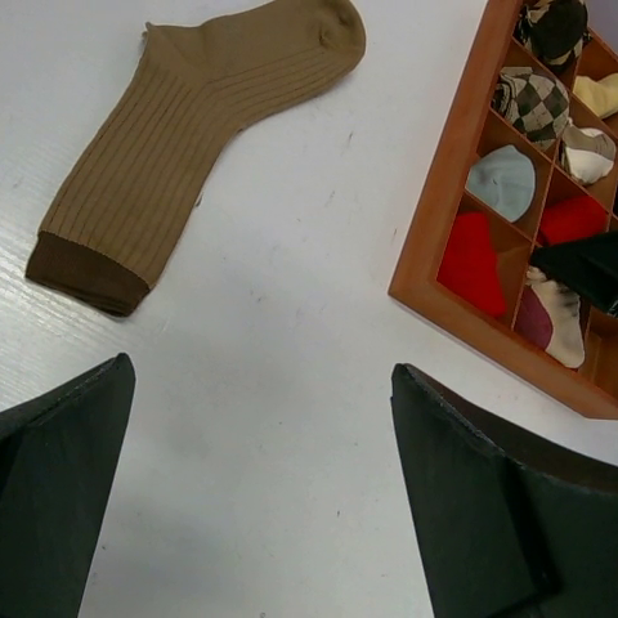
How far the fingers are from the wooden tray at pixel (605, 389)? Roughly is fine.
about 44 cm

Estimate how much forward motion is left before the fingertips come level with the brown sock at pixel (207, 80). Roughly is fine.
about 27 cm

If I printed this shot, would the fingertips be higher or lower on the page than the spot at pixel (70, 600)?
higher

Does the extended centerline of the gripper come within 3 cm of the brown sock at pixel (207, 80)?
nope

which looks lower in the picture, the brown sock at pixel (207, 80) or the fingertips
the fingertips

